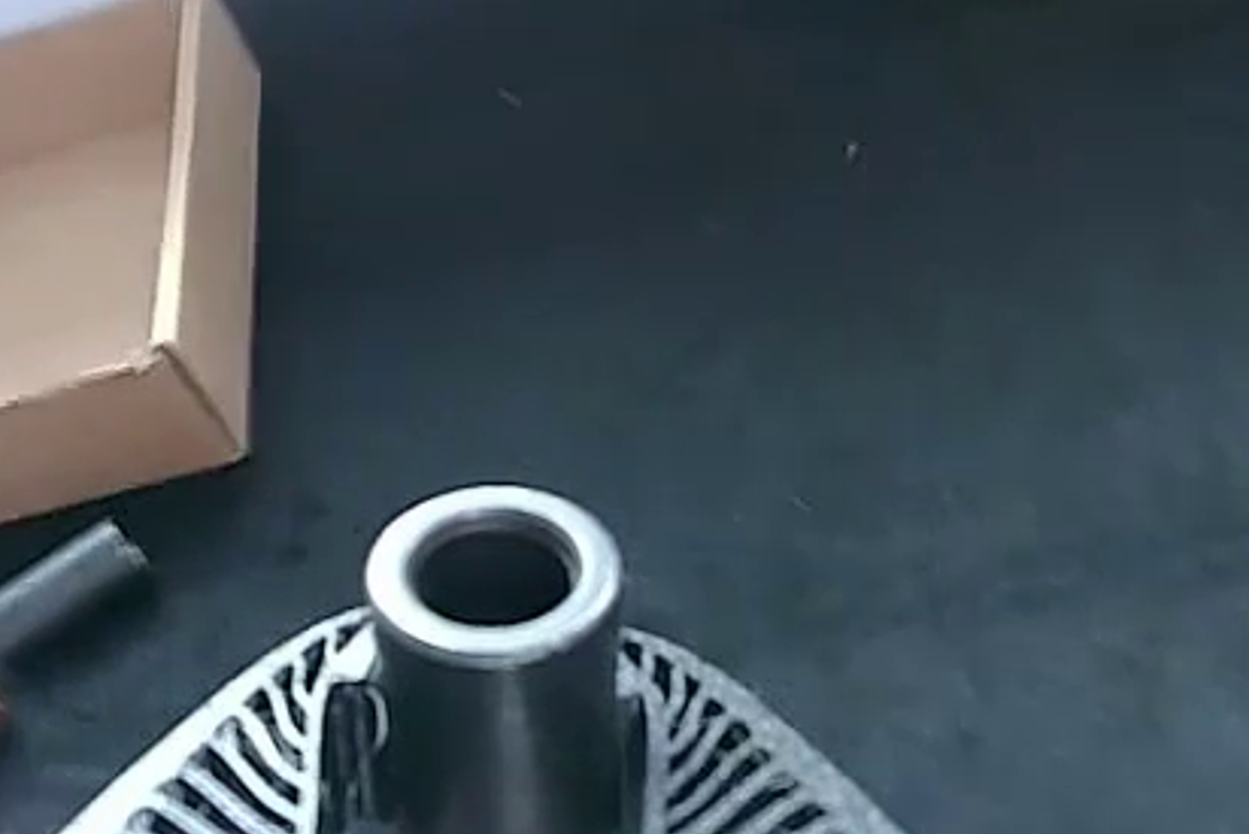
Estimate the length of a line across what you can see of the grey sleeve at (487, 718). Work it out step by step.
Actual span ≈ 1.9 cm
Endpoints: (385, 721), (622, 716)
Span in pixels = sqrt((622 - 385)^2 + (721 - 716)^2) = 237 px
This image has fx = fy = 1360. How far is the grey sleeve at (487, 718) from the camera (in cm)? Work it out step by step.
Depth = focal length * actual span / span in pixels = 1360 * 1.9 / 237 = 10.9 cm
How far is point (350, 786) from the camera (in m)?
0.11
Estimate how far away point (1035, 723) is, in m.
0.23
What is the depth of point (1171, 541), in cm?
24.9
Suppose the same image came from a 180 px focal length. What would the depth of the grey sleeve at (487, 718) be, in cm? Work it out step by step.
Depth = focal length * actual span / span in pixels = 180 * 1.9 / 237 = 1.4 cm
